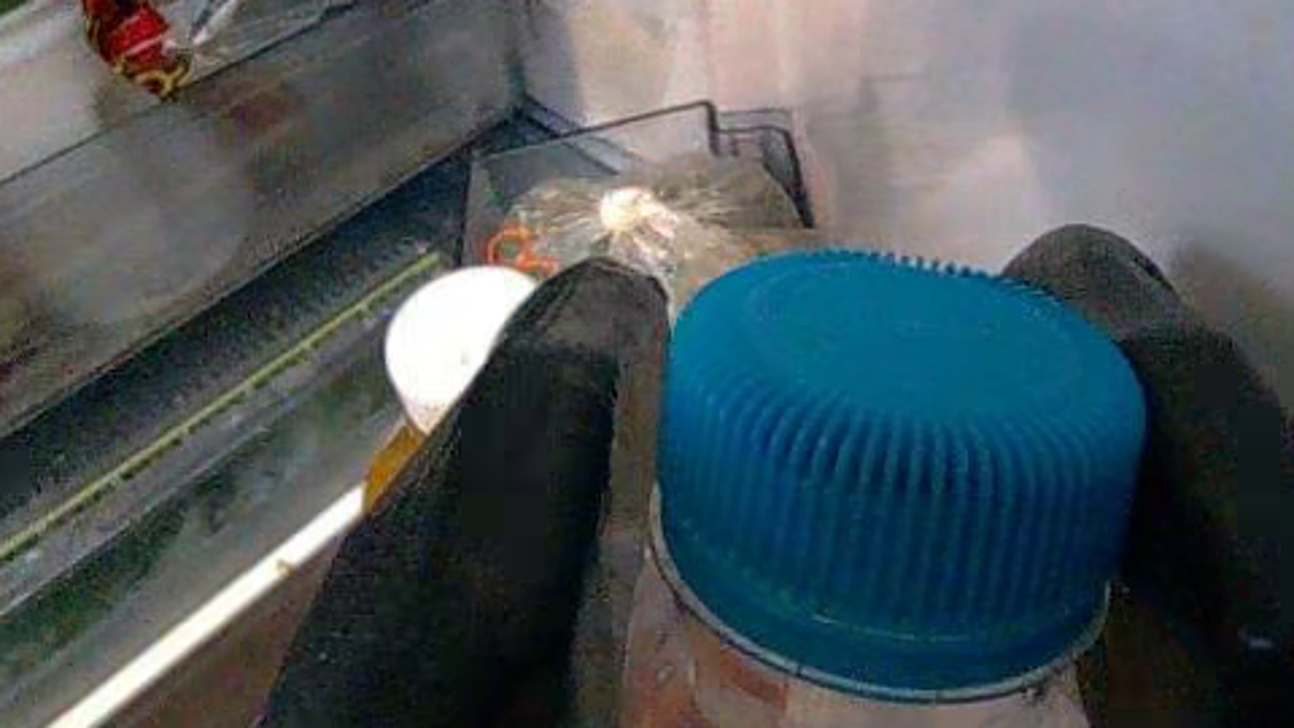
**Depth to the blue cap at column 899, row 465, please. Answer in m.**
0.065 m

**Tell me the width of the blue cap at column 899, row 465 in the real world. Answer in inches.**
1.2 in

